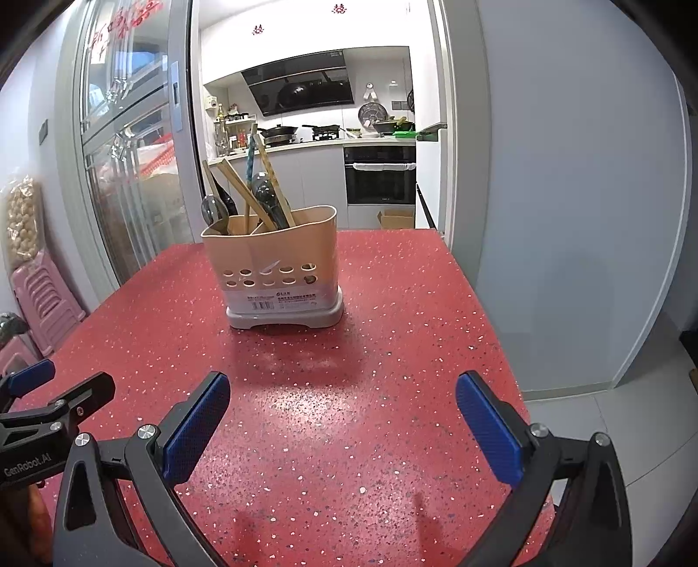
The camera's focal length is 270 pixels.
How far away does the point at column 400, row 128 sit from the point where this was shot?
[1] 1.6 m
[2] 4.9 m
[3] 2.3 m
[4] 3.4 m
[1] 1.6 m
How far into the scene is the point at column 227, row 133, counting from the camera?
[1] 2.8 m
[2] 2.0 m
[2] 2.0 m
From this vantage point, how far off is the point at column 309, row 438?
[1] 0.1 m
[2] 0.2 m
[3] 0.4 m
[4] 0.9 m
[2] 0.2 m
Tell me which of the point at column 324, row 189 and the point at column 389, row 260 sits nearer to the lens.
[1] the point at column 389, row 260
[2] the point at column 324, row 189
[1] the point at column 389, row 260
